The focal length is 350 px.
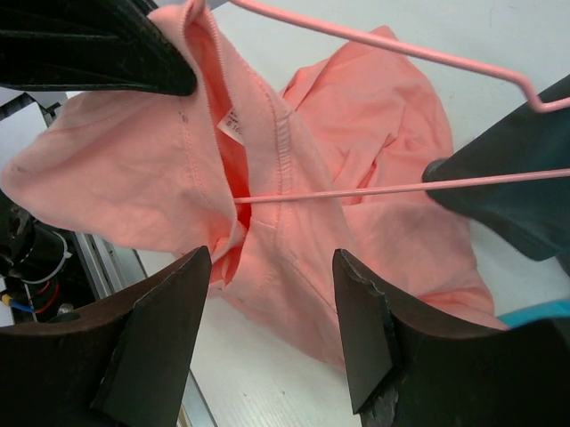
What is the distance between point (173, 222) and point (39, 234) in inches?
9.81

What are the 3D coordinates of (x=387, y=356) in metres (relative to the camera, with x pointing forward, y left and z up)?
(0.076, -0.022, -0.030)

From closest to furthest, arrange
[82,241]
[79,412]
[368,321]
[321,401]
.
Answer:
[79,412], [368,321], [321,401], [82,241]

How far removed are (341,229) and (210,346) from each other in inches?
8.39

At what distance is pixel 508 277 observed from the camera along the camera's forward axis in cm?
34.4

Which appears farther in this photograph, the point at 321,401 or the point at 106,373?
the point at 321,401

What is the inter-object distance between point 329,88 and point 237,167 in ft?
1.03

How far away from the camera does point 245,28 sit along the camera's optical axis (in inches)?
22.26

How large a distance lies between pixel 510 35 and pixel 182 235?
0.52 metres

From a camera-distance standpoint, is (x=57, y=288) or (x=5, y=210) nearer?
(x=5, y=210)

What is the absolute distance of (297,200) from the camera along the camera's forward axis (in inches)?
8.53

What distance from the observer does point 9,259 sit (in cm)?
33.6

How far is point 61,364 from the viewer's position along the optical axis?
0.05m

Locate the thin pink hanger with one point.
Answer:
(374, 189)

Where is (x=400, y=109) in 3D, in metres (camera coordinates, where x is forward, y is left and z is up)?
(0.438, -0.145, 0.138)

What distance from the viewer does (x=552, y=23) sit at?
0.47 meters

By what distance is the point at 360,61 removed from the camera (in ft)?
1.62

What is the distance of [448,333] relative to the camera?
0.211 feet
